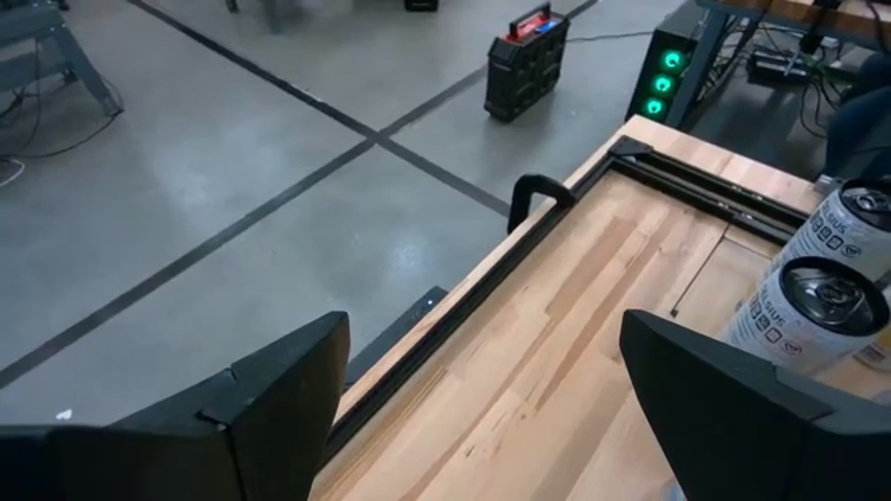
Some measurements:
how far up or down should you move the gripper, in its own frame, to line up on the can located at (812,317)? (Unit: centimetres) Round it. 6 down
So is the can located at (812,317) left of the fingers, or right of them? right
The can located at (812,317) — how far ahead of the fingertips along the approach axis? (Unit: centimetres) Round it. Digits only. 12
